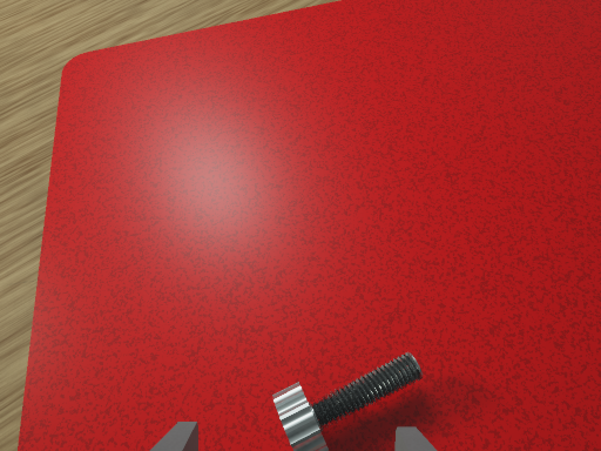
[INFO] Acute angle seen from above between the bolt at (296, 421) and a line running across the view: 25°
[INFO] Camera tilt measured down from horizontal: 59°
